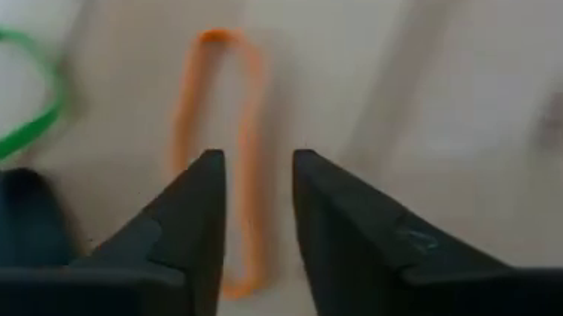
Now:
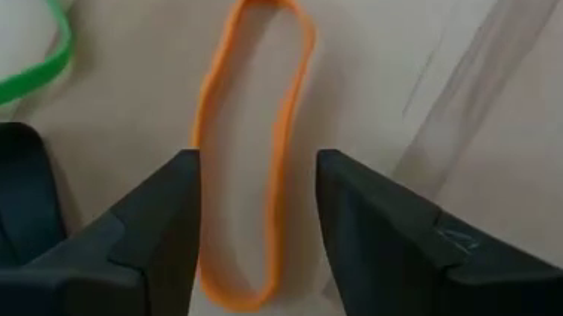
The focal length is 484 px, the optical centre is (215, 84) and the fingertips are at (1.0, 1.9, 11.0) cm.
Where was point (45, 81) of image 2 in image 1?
[43, 130]
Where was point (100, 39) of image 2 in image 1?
[87, 88]
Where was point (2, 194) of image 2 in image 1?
[20, 228]
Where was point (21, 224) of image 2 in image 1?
[37, 251]
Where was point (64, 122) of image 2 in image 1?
[64, 163]
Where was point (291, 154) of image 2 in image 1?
[256, 163]
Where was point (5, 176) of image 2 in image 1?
[20, 213]
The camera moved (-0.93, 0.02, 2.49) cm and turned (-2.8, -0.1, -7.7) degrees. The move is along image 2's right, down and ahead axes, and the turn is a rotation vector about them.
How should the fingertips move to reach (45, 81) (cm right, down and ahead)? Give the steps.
In image 1: (43, 130)
Lens distortion: small
With the camera's turn undone = (43, 130) rotated by (2.8, 0.1, 7.7) degrees = (41, 83)
Parallax in x = 41 - 45 = -4 px, too small to triangulate
Depth ≈ 12.8 cm
Right of the camera = (x - centre x) · depth / focal length = (45 - 215) · 12.8 / 484 = -4.5 cm
Down from the camera = (y - centre y) · depth / focal length = (81 - 84) · 12.8 / 484 = -0.1 cm
Offset = (right, down, depth) - fingertips = (-4.5, -0.1, 12.8) - (1.0, 1.9, 11.0) = (-5.5, -2.0, 1.8) cm
If I closed now, would that point be between the fingertips? no
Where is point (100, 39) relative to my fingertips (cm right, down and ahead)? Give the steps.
In image 1: (87, 88)
Lens distortion: small
With the camera's turn undone = (87, 88) rotated by (2.8, 0.1, 7.7) degrees = (90, 47)
Parallax in x = 90 - 100 = -10 px
Pixels from centre = 90 - 215 = -125 px
Depth = (focal length · move right - pixels from centre · move ahead) / parallax = (484 · (-0.93) - (-125) · 2.49) / (-10) = (-450.12 - (-311.25)) / (-10) = -138.87 / (-10) = 13.9 cm
Right of the camera = (x - centre x) · depth / focal length = (100 - 215) · 13.9 / 484 = -3.3 cm
Down from the camera = (y - centre y) · depth / focal length = (39 - 84) · 13.9 / 484 = -1.3 cm
Offset = (right, down, depth) - fingertips = (-3.3, -1.3, 13.9) - (1.0, 1.9, 11.0) = (-4.3, -3.2, 2.9) cm
If I closed now, would that point be between the fingertips? no
